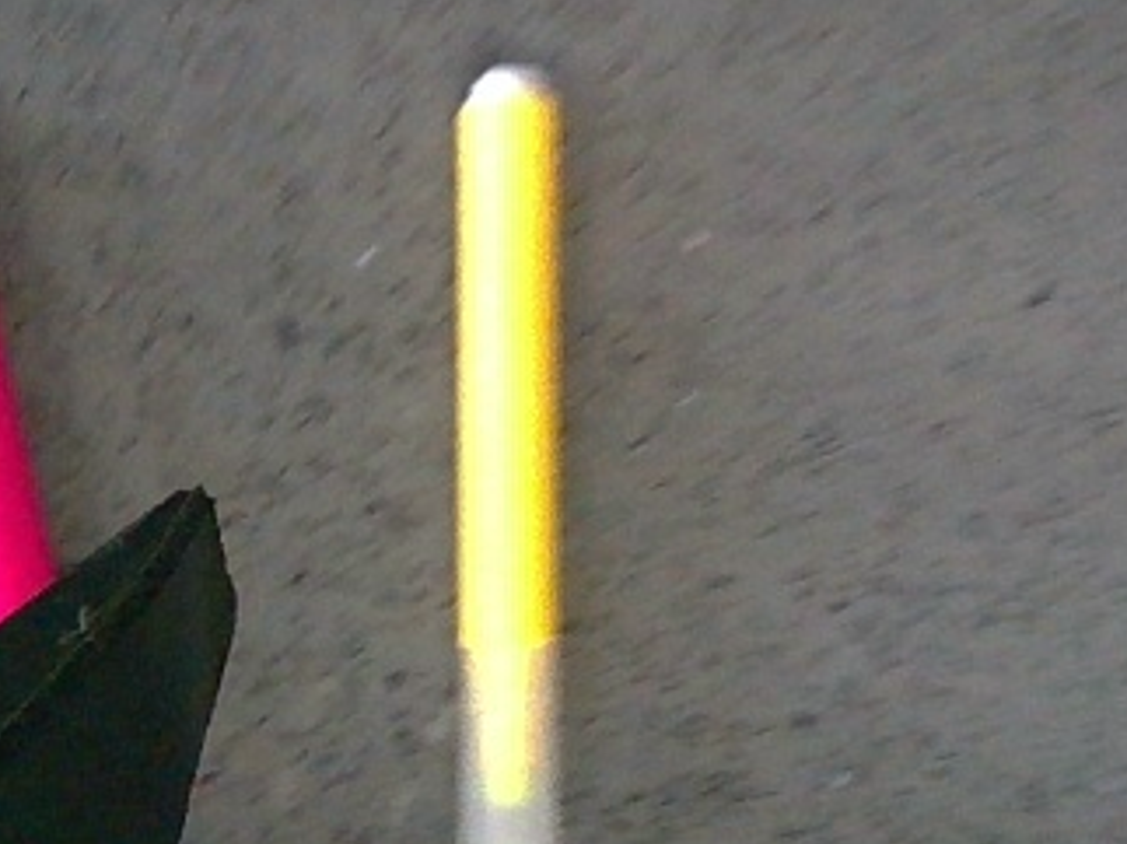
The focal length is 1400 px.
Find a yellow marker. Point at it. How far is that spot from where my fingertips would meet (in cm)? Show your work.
Where the fingertips would meet: pixel (776, 540), depth ≈ 10.0 cm
Yellow marker: pixel (505, 131), depth ≈ 23.8 cm
Forward = object depth − fingertip depth = 23.8 − 10.0 = 13.8 cm
Right of the fingertips ≈ -3.5 cm
Down from the fingertips ≈ -3.9 cm
Distance = √(forward² + right² + down²) = √(13.8² + (-3.5)² + (-3.9)²) = 14.8 cm
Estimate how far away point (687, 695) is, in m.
0.243
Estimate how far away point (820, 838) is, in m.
0.244
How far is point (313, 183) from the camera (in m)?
0.242
